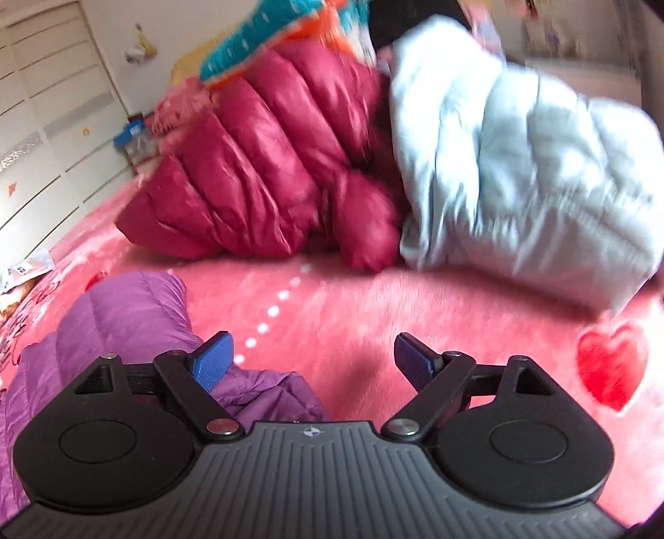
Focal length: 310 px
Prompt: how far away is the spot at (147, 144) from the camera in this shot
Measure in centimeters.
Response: About 181.5 cm from the camera.

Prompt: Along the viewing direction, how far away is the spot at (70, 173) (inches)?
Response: That's 63.5 in.

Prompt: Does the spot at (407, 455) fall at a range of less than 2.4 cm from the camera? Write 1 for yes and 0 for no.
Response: 0

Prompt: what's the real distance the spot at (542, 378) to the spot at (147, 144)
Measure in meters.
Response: 2.403 m or so.

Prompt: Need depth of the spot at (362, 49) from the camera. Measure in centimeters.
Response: About 82.3 cm from the camera.

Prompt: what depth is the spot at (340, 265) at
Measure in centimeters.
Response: Maybe 31.3 cm.

